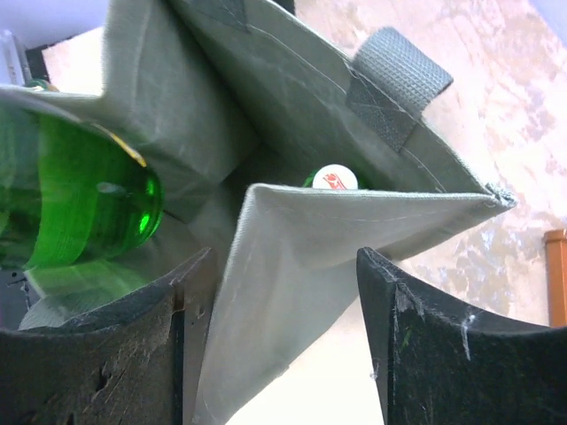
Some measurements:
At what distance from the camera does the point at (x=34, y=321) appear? 5.5 inches.
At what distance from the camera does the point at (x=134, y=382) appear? 2.8 inches.
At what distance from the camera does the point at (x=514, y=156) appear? 17.7 inches.
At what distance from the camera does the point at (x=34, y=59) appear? 21.5 inches.
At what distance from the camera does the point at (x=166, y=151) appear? 10.2 inches.
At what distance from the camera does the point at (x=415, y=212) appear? 6.4 inches.
